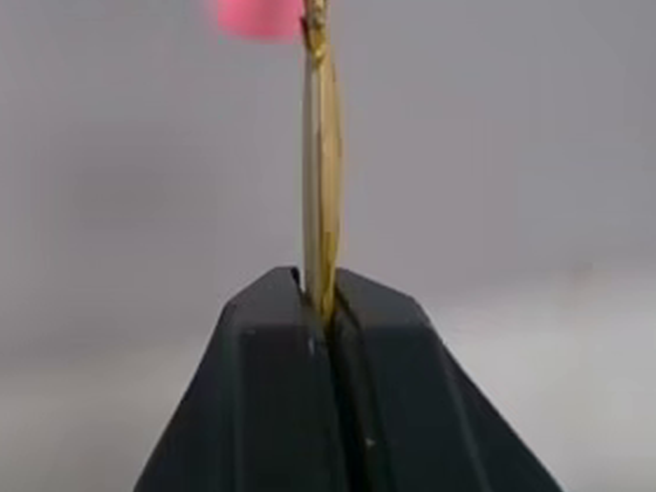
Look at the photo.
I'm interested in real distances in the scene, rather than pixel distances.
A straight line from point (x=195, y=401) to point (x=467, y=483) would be 2.1 cm long.
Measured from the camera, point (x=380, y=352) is 7.6 cm away.
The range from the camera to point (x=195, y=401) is 7.2 cm.
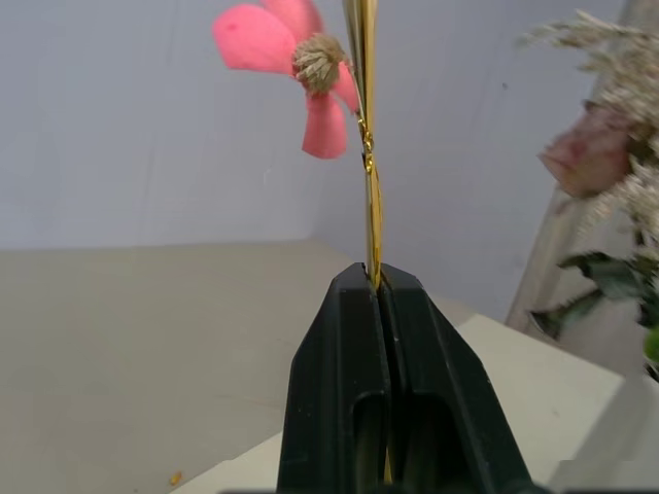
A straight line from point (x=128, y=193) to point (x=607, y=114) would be 55.8 cm long.
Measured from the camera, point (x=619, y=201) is 14.1 cm away.
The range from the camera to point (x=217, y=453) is 27.3 cm.
